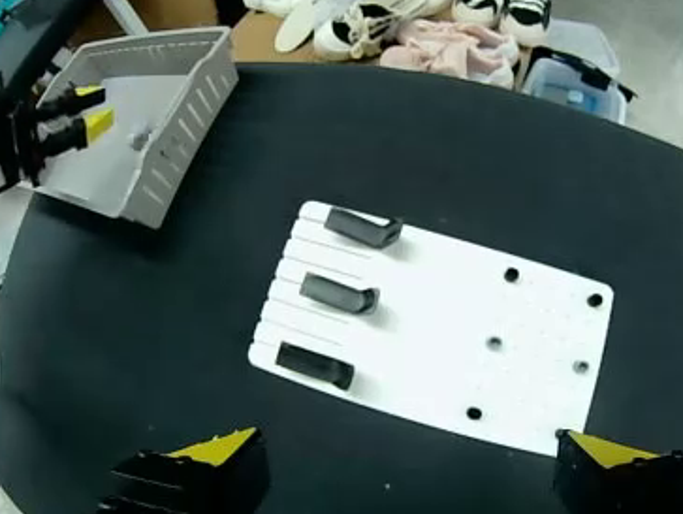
which one closer to camera, the board @ x=537, y=364 or the basket @ x=142, y=100? -> the board
which one closer to camera, the spot at pixel x=456, y=317 or the spot at pixel x=149, y=326? -> the spot at pixel x=456, y=317
which one closer to camera, the spot at pixel x=309, y=91 or the spot at pixel x=516, y=285? -> the spot at pixel x=516, y=285
